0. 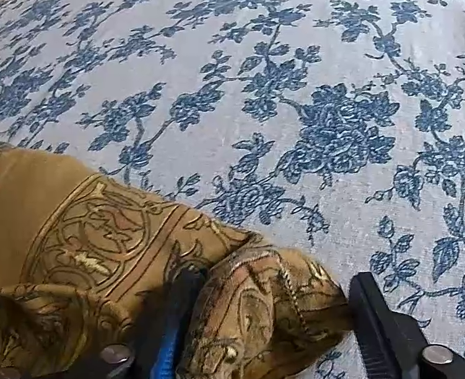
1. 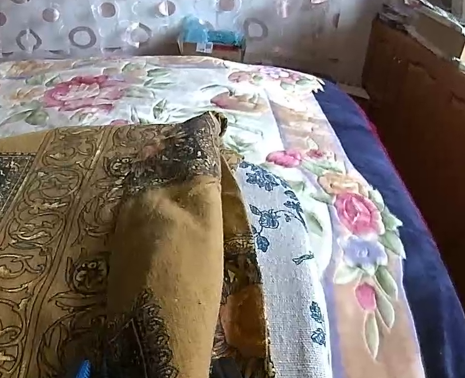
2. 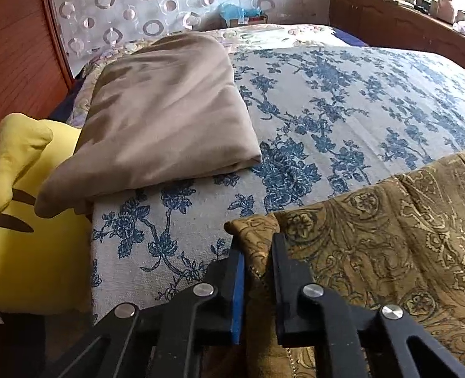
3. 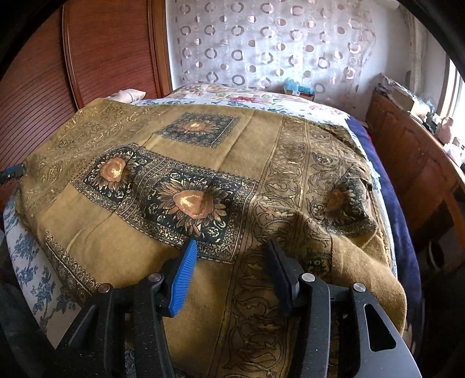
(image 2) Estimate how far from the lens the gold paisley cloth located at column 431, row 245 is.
I'd estimate 11.3 cm.
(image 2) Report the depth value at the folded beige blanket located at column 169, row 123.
Roughly 18.0 cm from the viewpoint.
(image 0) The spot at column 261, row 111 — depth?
Looks like 21.2 cm.
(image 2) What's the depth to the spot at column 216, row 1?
That's 154.5 cm.
